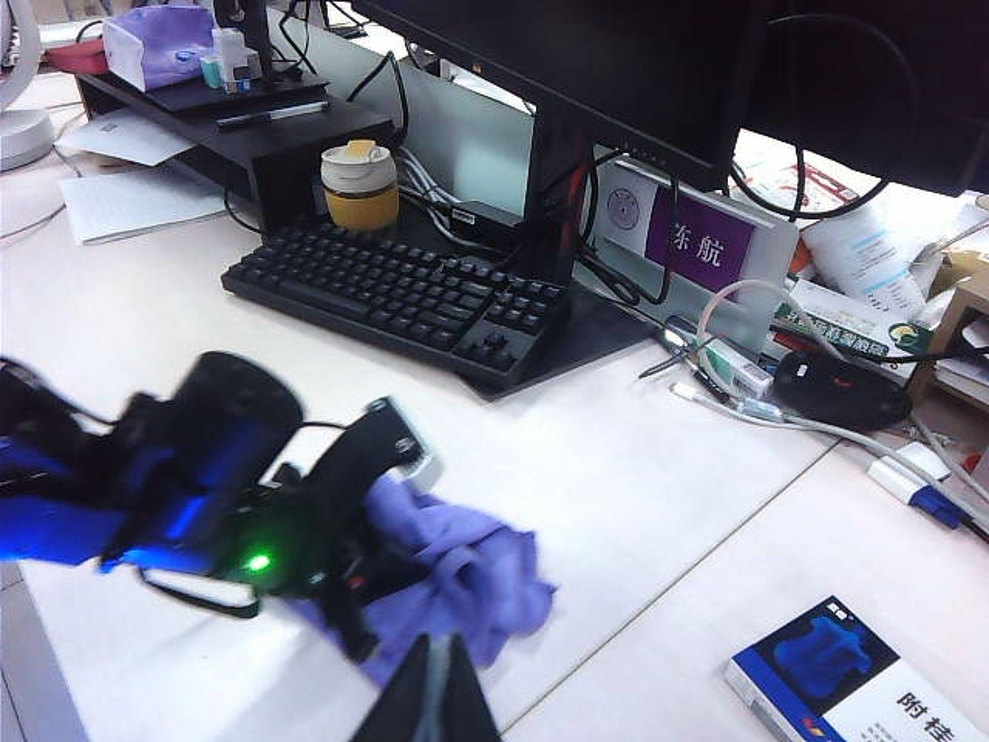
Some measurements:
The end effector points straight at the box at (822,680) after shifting 19.9 centimetres to the right and 30.5 centimetres down.
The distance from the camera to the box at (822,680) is 43.0 centimetres.
